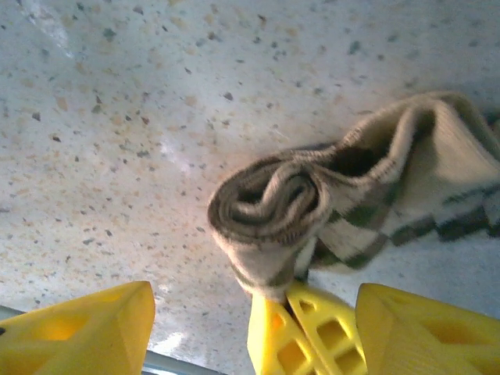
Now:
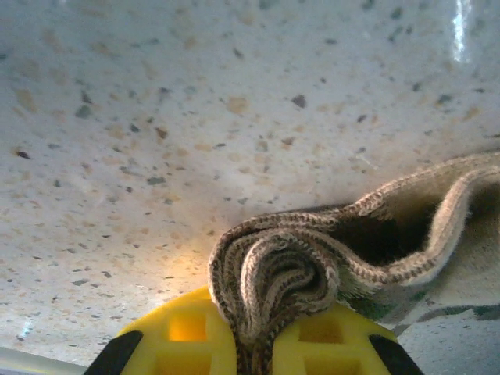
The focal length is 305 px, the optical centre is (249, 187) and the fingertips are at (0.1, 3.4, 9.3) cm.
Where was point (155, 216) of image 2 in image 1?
[143, 181]
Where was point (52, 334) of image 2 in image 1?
[63, 295]
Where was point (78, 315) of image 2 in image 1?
[85, 274]
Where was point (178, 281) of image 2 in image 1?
[162, 238]
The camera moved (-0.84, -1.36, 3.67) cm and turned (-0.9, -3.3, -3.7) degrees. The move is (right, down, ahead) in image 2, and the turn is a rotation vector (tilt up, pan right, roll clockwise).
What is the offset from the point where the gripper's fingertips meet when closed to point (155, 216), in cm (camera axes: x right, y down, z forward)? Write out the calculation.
Same point in image 1: (143, 181)
Lens distortion: small
With the camera's turn undone = (143, 181) rotated by (0.9, 3.3, 3.7) degrees = (163, 170)
Parallax in y = 170 - 216 = -46 px
Pixels from centre = 170 - 187 = -17 px
Depth = (focal length * move down - pixels from centre * move ahead) / parallax = (305 * (-1.36) - (-17) * 3.67) / (-46) = (-414.8 - (-62.39)) / (-46) = -352.41 / (-46) = 7.7 cm
Right of the camera = (x - centre x) * depth / focal length = (155 - 249) * 7.7 / 305 = -2.4 cm
Down from the camera = (y - centre y) * depth / focal length = (216 - 187) * 7.7 / 305 = 0.7 cm
Offset = (right, down, depth) - fingertips = (-2.4, 0.7, 7.7) - (0.1, 3.4, 9.3) = (-2.5, -2.7, -1.6) cm
Between the fingers? no
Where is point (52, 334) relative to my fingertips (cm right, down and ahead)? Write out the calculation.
Same point in image 1: (63, 295)
Lens distortion: small
With the camera's turn undone = (63, 295) rotated by (0.9, 3.3, 3.7) degrees = (81, 275)
Parallax in y = 275 - 334 = -59 px
Pixels from centre = 275 - 187 = 88 px
Depth = (focal length * move down - pixels from centre * move ahead) / parallax = (305 * (-1.36) - 88 * 3.67) / (-59) = (-414.8 - 322.96) / (-59) = -737.76 / (-59) = 12.5 cm
Right of the camera = (x - centre x) * depth / focal length = (52 - 249) * 12.5 / 305 = -8.1 cm
Down from the camera = (y - centre y) * depth / focal length = (334 - 187) * 12.5 / 305 = 6.0 cm
Offset = (right, down, depth) - fingertips = (-8.1, 6.0, 12.5) - (0.1, 3.4, 9.3) = (-8.2, 2.6, 3.2) cm
Between the fingers? no
